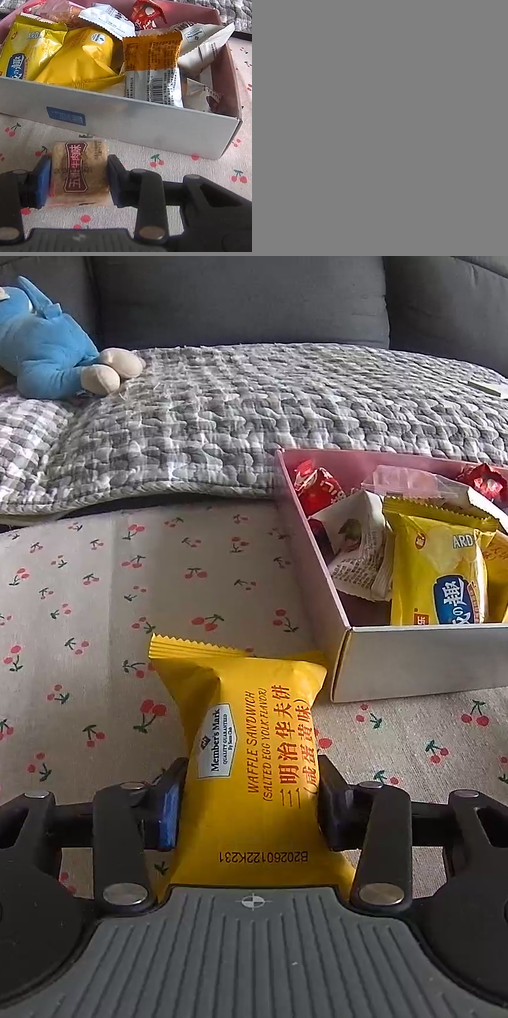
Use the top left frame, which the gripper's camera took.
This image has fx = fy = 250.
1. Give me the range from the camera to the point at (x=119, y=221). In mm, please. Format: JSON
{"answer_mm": 153}
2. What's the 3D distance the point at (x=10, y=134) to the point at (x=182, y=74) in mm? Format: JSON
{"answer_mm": 165}
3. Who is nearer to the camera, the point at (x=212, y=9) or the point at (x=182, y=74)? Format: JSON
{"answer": "point at (x=182, y=74)"}
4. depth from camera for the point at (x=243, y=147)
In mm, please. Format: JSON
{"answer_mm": 197}
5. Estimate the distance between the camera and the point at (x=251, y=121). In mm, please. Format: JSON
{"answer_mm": 215}
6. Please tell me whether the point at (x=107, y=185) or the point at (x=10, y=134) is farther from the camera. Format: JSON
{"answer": "point at (x=10, y=134)"}
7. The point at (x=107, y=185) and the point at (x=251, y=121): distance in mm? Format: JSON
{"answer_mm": 163}
